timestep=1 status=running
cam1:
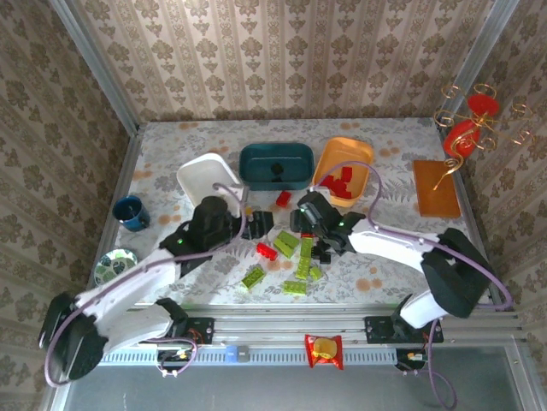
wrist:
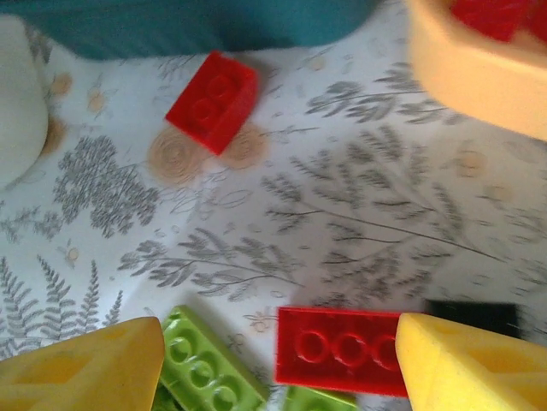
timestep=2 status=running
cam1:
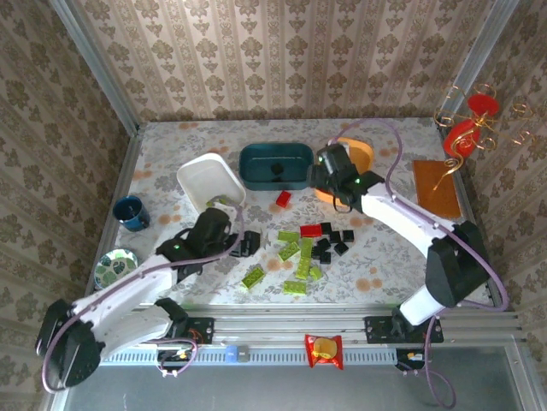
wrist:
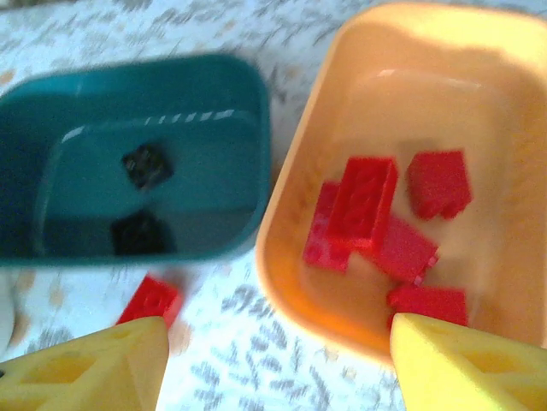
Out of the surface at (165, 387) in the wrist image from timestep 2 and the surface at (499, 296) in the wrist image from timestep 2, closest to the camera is the surface at (499, 296) in the wrist image from timestep 2.
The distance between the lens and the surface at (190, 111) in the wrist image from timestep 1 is 0.18m.
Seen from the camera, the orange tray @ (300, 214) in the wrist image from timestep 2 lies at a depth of 0.26m.
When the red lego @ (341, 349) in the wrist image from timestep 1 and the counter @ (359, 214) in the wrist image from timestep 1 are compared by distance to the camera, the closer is the red lego.
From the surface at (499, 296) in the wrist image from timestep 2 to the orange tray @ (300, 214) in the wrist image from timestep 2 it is 0.14m.
